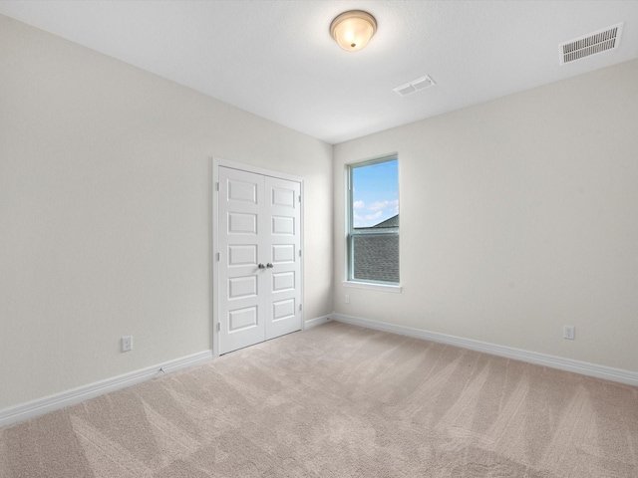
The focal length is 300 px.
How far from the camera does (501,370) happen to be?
285cm

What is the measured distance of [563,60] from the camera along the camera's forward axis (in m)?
2.56

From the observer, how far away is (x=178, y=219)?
2949 millimetres

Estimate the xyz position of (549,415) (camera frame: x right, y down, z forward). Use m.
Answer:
(1.63, 1.25, 2.11)

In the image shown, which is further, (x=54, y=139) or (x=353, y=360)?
(x=353, y=360)

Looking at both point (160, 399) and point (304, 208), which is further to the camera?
point (304, 208)

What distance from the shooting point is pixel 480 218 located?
338cm

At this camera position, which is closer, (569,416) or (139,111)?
(569,416)

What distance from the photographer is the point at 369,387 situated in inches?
100

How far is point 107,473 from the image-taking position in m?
1.60

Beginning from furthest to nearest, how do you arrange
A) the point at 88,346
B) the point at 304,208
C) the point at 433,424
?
the point at 304,208
the point at 88,346
the point at 433,424

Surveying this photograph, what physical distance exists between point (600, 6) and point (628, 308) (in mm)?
2385

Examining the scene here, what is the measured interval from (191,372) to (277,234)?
184cm

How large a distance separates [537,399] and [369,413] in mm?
1354

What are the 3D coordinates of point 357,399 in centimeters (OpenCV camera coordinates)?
(30, 127, 235)

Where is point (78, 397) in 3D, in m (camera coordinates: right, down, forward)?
(-1.88, 1.24, 2.32)

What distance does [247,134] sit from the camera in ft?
11.7

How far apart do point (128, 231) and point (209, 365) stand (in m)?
1.51

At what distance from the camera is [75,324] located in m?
2.34

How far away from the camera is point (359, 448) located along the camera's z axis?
1792 mm

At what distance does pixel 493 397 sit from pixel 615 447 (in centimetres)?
69

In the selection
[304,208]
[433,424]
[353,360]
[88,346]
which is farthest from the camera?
[304,208]

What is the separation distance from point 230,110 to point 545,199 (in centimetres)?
347
